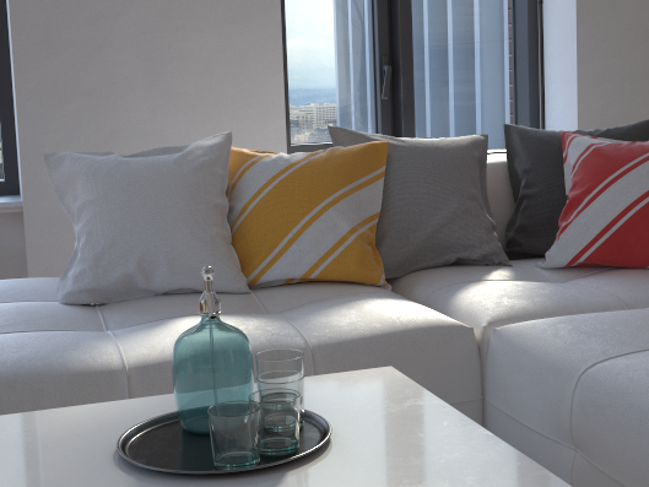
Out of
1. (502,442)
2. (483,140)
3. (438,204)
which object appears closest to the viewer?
(502,442)

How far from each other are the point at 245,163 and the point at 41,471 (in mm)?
1683

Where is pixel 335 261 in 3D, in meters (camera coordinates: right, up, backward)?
(0.03, -0.05, -3.02)

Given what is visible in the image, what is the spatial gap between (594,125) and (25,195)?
7.80ft

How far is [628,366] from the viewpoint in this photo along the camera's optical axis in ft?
7.00

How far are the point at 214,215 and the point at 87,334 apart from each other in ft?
1.93

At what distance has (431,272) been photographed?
10.4 feet

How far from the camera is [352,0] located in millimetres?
4763

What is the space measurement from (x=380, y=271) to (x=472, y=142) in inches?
25.1

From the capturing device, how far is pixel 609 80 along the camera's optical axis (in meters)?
4.66

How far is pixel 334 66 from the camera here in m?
4.78

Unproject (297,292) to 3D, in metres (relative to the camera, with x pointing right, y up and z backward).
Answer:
(-0.07, -0.13, -2.98)

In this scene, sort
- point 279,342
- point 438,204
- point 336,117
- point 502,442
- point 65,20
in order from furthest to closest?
point 336,117 > point 65,20 > point 438,204 > point 279,342 > point 502,442

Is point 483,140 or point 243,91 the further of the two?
point 243,91

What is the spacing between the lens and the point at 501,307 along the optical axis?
2689 mm

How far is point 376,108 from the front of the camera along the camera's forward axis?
4.85 meters

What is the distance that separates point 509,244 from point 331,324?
1.02 m

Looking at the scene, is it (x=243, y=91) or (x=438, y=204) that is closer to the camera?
(x=438, y=204)

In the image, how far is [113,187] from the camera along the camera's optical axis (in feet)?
9.89

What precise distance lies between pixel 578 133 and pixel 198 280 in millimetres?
1336

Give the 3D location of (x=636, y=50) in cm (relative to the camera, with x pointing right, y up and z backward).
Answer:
(136, 84, -468)

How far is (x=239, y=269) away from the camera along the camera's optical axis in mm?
3035

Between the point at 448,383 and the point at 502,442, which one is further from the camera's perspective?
the point at 448,383
